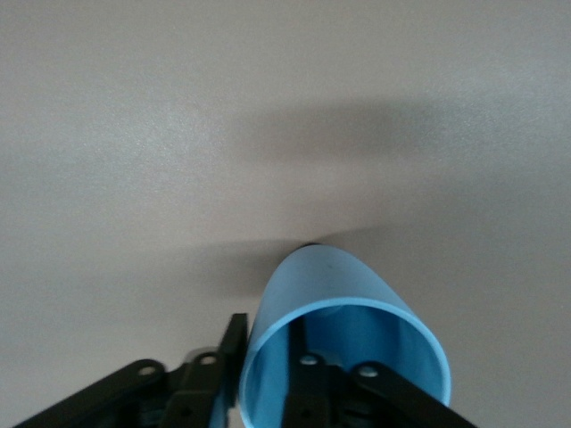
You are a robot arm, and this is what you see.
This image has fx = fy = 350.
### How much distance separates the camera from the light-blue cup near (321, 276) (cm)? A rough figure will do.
About 15 centimetres.

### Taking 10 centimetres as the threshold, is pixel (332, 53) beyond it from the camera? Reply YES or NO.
YES

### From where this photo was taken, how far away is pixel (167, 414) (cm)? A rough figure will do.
Somewhere near 9 centimetres.

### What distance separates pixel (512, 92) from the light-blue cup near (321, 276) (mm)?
approx 158 millimetres

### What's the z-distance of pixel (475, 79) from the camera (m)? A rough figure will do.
Around 0.19 metres.

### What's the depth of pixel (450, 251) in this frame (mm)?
216 millimetres, roughly.

